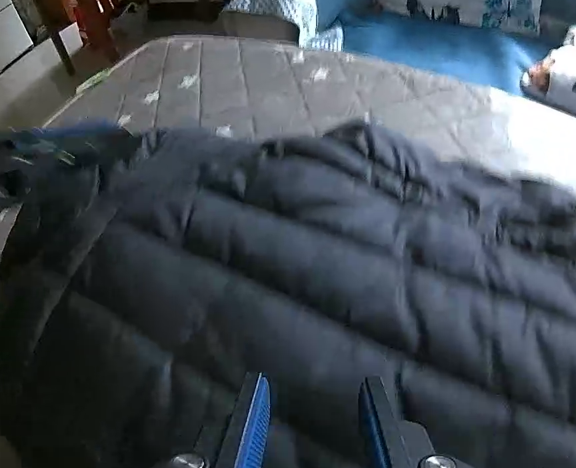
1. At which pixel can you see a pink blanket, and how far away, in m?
can't see any pink blanket
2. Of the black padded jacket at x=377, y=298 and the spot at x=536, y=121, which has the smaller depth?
black padded jacket at x=377, y=298
